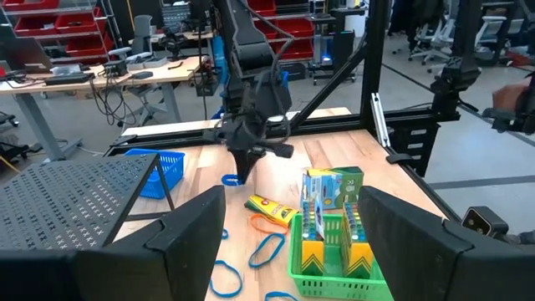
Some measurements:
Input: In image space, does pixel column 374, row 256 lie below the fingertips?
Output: Yes.
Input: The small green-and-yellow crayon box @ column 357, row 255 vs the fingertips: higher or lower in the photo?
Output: The small green-and-yellow crayon box @ column 357, row 255 is lower in the photo.
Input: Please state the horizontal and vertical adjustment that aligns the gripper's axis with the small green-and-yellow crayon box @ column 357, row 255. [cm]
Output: Move 9.5 centimetres to the right and 17.2 centimetres down.
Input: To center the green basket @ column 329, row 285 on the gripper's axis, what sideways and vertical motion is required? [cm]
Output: To line the gripper up with the green basket @ column 329, row 285 in its own frame, it should move 6.4 centimetres to the right and 21.3 centimetres down.
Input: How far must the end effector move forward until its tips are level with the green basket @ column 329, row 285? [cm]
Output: That'd be 16.2 centimetres.
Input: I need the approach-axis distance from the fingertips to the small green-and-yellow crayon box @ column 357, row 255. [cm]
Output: About 16.7 centimetres.
